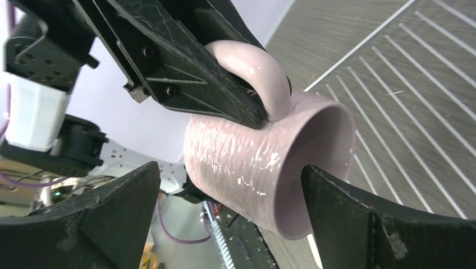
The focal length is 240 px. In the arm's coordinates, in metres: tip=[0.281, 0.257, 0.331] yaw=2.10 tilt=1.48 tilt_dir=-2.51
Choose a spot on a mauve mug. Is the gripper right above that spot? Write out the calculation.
Mauve mug: at (245, 162)
Where the gripper would land: (230, 166)
Offset right in the image ≈ 0.016 m
Offset up in the image ≈ -0.004 m
Image right, in the arm's axes = (cos(yaw), sin(yaw)) = (cos(2.10), sin(2.10)) = (-0.505, 0.863)
Image up, in the arm's axes = (-sin(yaw), cos(yaw)) = (-0.863, -0.505)
Move = offset right · image right + offset up · image up = 0.016 · (-0.505, 0.863) + (-0.004) · (-0.863, -0.505) = (-0.005, 0.016) m
New position = tip + move = (0.281, 0.257) + (-0.005, 0.016) = (0.276, 0.273) m
Distance to move = √((-0.005)² + 0.016²) = 0.017 m
Lined up (within 0.02 m)? 0.017 < 0.02, so yes
